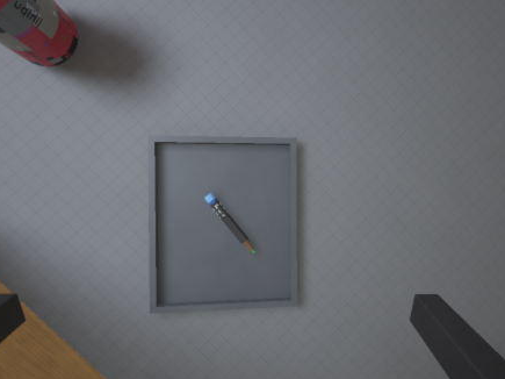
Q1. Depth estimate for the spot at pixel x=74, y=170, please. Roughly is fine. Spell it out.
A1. Thirty-one centimetres.

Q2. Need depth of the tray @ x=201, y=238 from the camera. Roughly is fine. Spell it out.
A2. Thirty-one centimetres.

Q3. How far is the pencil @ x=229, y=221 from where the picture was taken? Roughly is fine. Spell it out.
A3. Thirty centimetres.

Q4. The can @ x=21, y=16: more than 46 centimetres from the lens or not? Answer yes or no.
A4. No.

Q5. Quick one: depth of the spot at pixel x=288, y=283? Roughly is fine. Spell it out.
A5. Thirty-two centimetres.

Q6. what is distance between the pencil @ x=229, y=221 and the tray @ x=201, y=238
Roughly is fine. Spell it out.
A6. Four centimetres.

